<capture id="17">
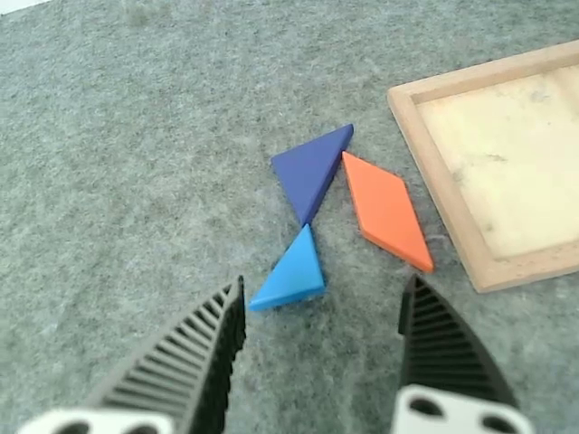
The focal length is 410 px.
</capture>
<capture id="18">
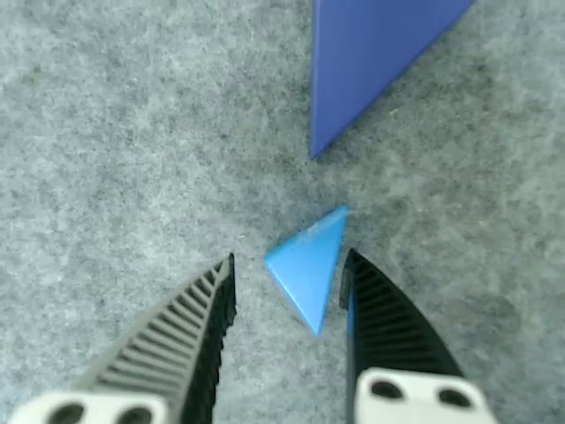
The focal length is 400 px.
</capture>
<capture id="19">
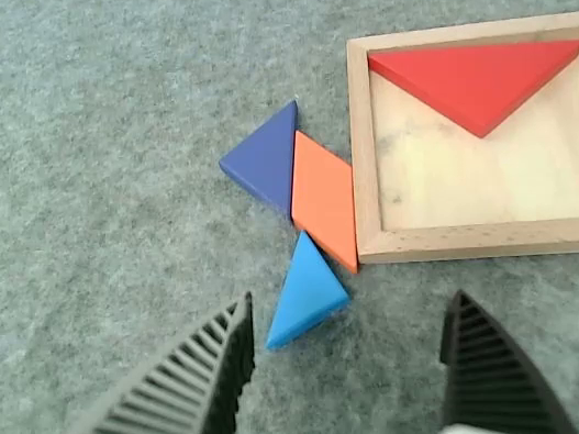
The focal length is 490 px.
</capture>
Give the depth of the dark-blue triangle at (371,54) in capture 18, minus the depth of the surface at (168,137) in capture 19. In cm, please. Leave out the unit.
-12.4
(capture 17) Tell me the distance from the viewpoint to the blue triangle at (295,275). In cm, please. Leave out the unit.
18.0
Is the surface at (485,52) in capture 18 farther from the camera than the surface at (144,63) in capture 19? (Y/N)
N.
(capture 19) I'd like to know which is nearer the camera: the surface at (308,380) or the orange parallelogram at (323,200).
surface at (308,380)
